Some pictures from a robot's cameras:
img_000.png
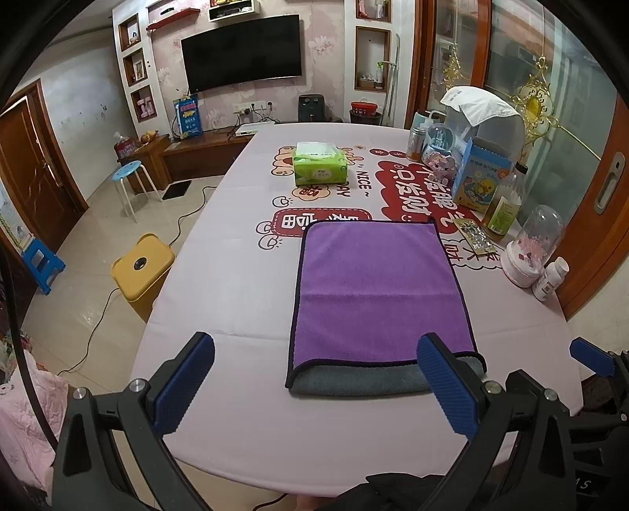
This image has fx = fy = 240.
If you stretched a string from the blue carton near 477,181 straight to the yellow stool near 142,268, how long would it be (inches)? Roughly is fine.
47 inches
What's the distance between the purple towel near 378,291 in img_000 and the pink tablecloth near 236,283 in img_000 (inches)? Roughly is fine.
10 inches
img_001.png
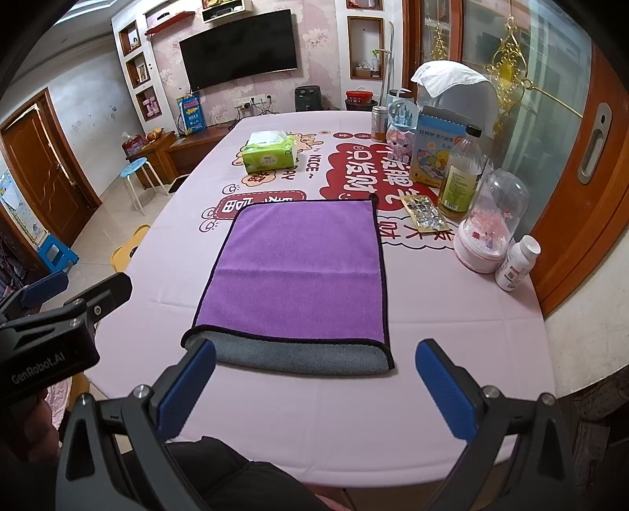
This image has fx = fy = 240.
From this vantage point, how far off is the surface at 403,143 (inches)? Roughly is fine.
21 inches
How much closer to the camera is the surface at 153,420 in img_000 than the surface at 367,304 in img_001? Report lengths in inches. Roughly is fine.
11 inches
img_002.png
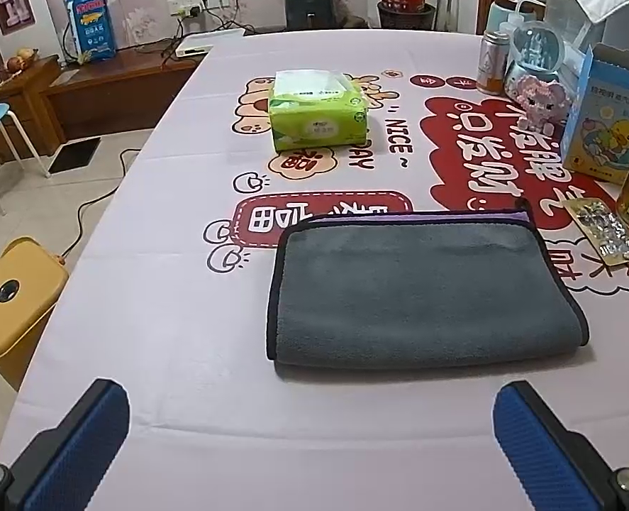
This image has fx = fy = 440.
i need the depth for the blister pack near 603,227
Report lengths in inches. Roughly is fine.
18 inches
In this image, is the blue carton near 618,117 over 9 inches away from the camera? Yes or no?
yes
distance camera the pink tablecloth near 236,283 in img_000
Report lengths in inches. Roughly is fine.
16 inches
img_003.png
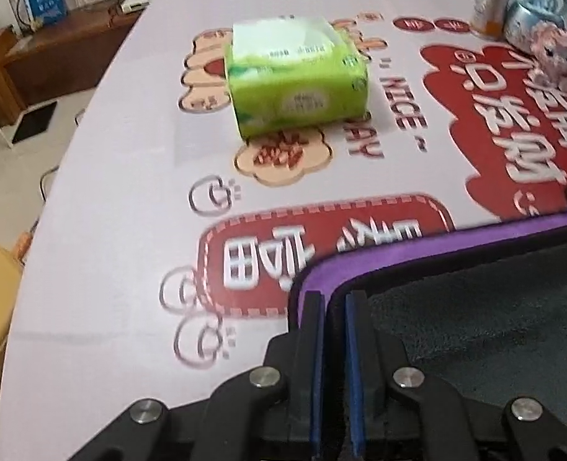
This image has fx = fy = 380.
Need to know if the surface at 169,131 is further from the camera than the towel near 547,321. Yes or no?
yes
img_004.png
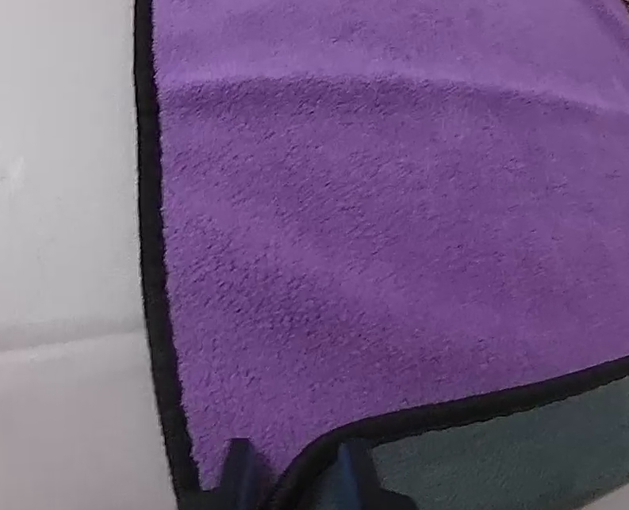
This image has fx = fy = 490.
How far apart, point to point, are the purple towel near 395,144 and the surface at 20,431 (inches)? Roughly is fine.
6 inches
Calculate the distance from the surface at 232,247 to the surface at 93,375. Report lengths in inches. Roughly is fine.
2 inches
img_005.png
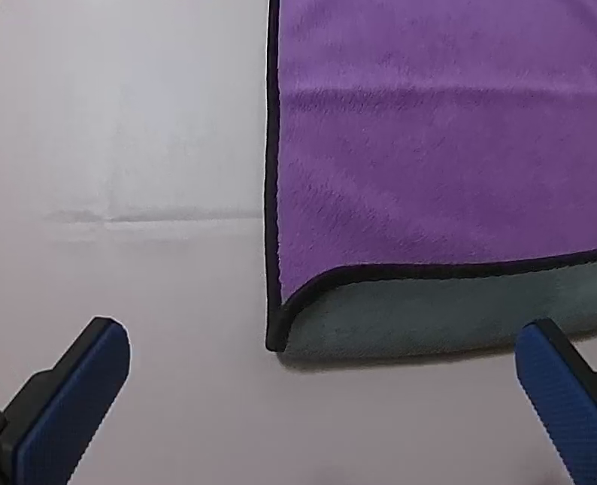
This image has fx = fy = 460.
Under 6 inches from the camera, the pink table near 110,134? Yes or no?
no
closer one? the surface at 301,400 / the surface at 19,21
the surface at 301,400
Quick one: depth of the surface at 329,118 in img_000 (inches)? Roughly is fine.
77 inches
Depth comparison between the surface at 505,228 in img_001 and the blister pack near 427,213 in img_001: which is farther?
the blister pack near 427,213 in img_001
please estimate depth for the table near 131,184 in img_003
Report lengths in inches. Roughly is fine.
14 inches
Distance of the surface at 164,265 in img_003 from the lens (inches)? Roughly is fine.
12 inches
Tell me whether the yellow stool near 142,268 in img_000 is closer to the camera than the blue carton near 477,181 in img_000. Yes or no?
no
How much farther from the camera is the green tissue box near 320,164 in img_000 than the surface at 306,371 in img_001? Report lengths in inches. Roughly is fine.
10 inches
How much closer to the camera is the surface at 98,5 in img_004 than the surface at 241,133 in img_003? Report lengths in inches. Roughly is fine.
8 inches
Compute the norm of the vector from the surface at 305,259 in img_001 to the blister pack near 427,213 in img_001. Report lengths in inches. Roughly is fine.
10 inches
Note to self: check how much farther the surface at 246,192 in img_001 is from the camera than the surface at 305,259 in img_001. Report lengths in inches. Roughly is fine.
6 inches
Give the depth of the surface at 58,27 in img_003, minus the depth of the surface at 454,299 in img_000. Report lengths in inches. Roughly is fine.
49 inches
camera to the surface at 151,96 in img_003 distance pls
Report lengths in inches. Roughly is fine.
18 inches
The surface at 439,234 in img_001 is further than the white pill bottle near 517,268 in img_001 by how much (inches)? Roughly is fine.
5 inches
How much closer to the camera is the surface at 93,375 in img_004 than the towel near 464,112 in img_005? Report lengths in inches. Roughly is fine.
6 inches
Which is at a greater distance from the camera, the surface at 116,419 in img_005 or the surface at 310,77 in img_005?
the surface at 310,77 in img_005
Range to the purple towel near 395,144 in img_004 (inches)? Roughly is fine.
6 inches
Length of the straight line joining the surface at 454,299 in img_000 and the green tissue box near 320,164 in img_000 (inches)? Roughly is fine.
17 inches
